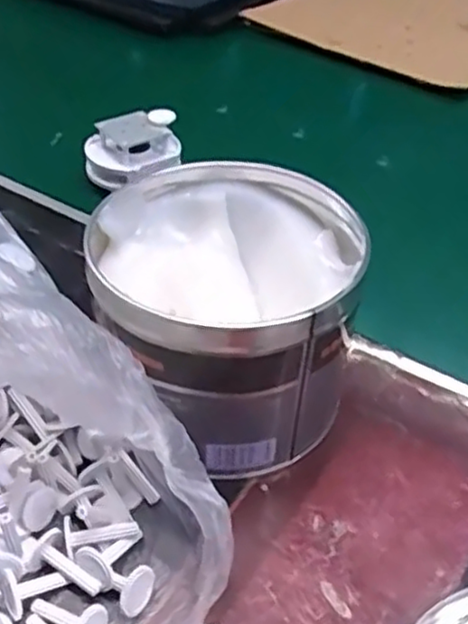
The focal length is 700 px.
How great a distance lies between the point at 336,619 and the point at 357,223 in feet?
0.587

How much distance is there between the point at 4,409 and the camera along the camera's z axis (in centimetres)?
32.3

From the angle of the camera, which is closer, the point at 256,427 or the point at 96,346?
the point at 96,346

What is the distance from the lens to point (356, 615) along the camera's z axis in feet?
0.962

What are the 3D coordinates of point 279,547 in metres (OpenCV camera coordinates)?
(0.021, 0.107, 0.314)

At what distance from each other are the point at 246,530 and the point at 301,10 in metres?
0.668

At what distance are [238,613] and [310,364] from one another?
0.109 meters

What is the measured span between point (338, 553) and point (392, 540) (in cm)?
2.7

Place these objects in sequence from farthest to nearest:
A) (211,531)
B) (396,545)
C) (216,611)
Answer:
(396,545) > (216,611) > (211,531)

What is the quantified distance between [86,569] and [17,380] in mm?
87

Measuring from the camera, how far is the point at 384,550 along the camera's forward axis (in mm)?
318

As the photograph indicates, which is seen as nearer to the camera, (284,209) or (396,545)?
(396,545)

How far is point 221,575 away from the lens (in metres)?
0.261

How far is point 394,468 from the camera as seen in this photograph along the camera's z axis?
35.0cm

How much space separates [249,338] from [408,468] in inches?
4.84

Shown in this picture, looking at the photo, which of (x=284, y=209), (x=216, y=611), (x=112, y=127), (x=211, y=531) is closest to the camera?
(x=211, y=531)

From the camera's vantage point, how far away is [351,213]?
13.52 inches

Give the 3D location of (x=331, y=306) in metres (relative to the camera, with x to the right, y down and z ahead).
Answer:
(0.039, -0.002, 0.289)

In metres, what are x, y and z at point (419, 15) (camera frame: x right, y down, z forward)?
(0.212, -0.339, 0.837)

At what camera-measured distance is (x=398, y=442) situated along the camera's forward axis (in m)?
0.365

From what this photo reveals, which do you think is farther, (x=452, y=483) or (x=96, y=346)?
(x=452, y=483)

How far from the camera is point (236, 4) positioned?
2.639ft

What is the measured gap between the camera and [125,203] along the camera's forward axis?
13.72 inches
